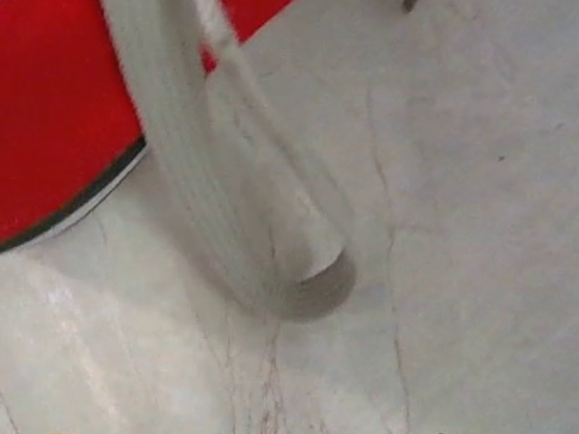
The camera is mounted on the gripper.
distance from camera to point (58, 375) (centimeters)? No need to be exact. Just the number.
14
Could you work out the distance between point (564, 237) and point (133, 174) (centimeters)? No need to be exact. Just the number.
9
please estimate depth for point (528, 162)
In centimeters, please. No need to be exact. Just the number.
13
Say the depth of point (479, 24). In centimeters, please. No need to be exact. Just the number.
13
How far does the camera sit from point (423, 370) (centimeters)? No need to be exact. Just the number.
14
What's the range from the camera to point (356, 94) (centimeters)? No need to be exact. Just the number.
13
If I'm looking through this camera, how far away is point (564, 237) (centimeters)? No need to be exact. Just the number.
13
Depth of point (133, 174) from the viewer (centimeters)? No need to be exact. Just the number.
13
